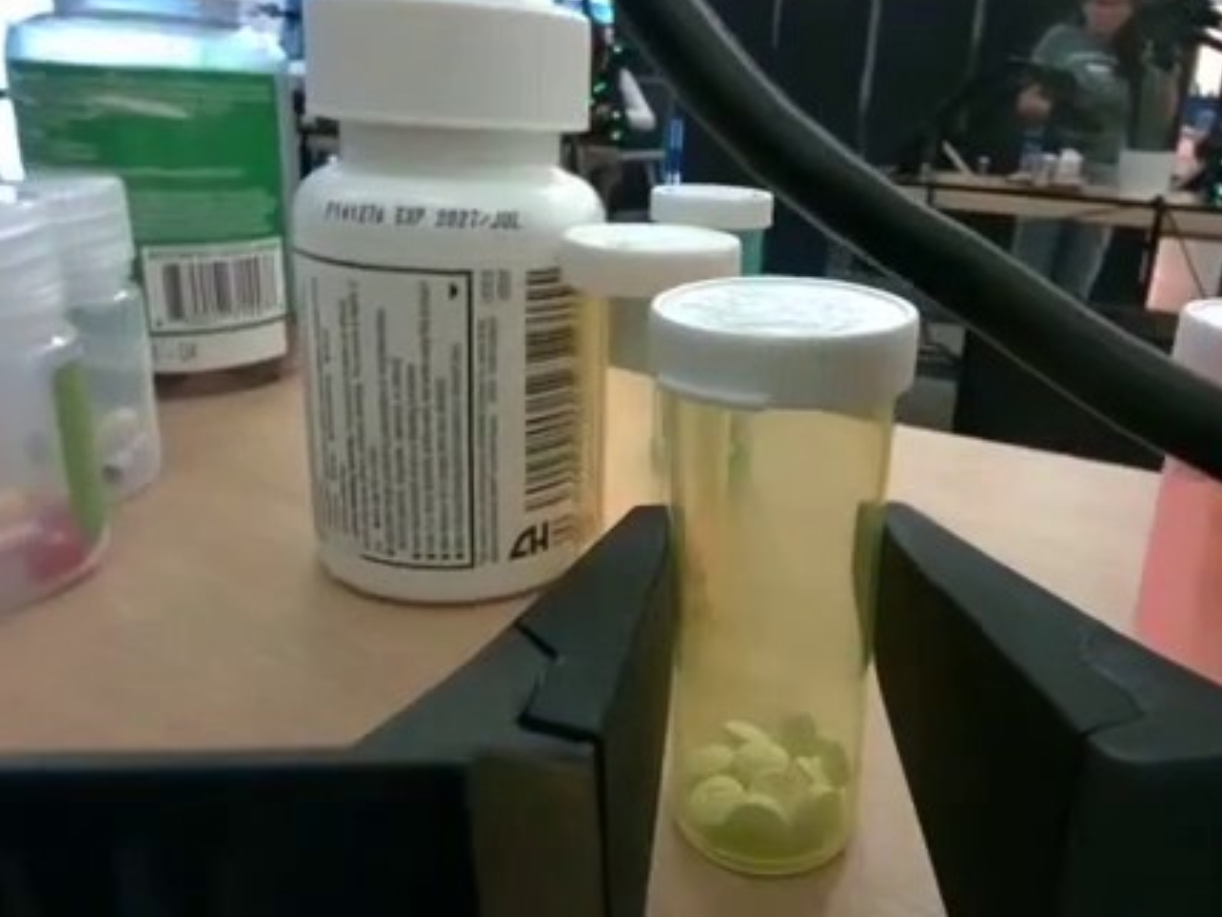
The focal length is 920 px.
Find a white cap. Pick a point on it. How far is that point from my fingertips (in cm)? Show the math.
Where the fingertips would meet: at (792, 550), depth ≈ 10.9 cm
White cap: at (426, 58), depth ≈ 12.5 cm
Forward = object depth - fingertip depth = 12.5 - 10.9 = 1.6 cm
Right of the fingertips ≈ -4.8 cm
Down from the fingertips ≈ -6.4 cm
Distance = √(forward² + right² + down²) = √(1.6² + (-4.8)² + (-6.4)²) = 8.2 cm
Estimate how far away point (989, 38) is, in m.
3.262
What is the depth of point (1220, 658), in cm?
11.1
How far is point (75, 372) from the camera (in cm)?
14.7
